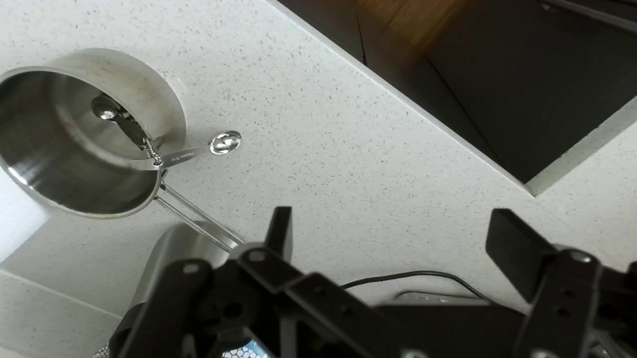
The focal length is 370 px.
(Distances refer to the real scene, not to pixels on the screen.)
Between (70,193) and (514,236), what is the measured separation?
0.454 meters

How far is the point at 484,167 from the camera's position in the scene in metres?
0.472

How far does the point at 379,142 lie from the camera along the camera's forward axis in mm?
458

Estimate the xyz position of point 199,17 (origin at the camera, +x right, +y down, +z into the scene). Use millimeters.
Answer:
(-128, -172, 385)

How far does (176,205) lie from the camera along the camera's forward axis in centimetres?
52.6

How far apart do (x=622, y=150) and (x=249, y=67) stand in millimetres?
463

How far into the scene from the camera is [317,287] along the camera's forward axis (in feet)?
0.301

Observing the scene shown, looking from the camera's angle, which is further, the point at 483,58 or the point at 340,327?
the point at 483,58

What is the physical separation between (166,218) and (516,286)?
0.511 m

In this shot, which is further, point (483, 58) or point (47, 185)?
point (483, 58)

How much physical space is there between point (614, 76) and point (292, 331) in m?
0.615

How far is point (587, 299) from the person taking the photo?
3.47 inches

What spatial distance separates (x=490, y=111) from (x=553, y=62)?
0.129 metres

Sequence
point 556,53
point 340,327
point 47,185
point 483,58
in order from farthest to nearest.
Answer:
point 483,58 > point 556,53 > point 47,185 > point 340,327

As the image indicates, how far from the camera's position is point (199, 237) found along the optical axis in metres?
0.523

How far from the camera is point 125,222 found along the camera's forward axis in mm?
553

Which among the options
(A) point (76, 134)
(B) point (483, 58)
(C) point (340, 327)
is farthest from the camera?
(B) point (483, 58)

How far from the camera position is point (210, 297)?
0.349ft

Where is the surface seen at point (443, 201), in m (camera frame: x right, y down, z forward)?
(0.169, 0.029, 0.505)

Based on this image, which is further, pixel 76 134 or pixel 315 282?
pixel 76 134

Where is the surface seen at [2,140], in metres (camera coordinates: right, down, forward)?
(-0.324, -0.041, 0.372)

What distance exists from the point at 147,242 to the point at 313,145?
320mm

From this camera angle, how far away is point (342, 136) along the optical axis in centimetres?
45.5
